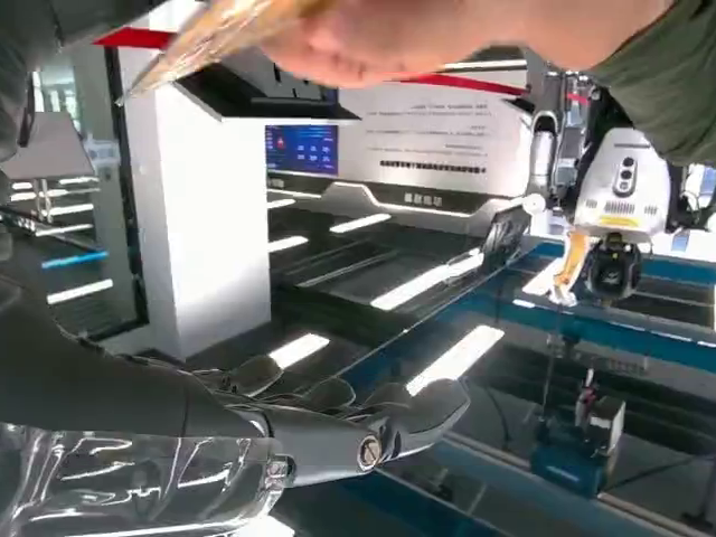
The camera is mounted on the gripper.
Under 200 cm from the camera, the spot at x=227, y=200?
no
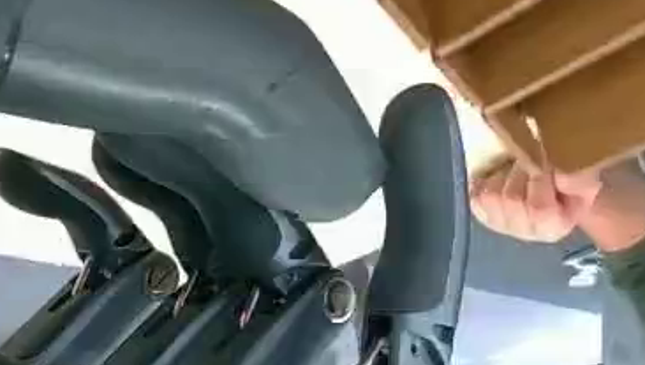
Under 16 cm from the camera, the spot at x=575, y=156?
no
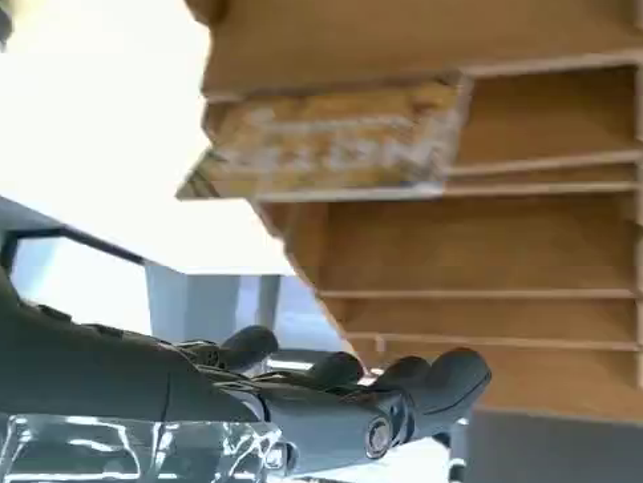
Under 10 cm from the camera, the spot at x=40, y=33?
no
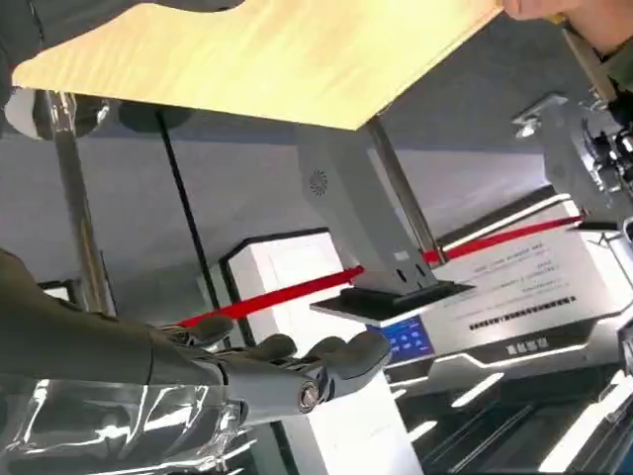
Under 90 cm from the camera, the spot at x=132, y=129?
no
